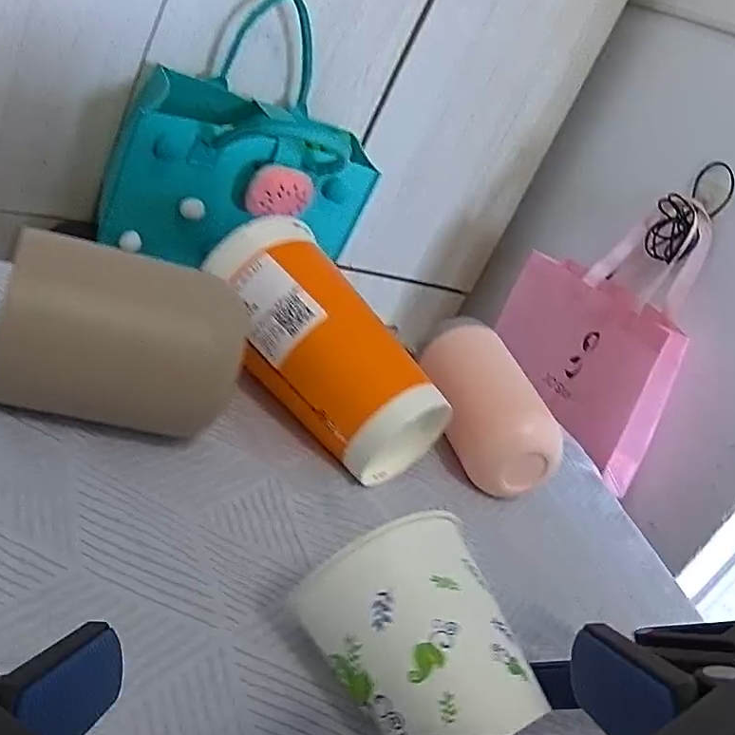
**Question:** Dragging the mouse pointer from the orange cup at pixel (322, 350) to the pink cup at pixel (501, 432) in this image, which way would it move, right or left?
**Answer:** right

**Question:** Going by the picture, should the pink cup at pixel (501, 432) be shifted right or left to make it less off-centre?
**Answer:** left

**Question:** If someone accidentally deleted half the image and the pink bag at pixel (596, 342) vanished, which half went, left or right?
**Answer:** right

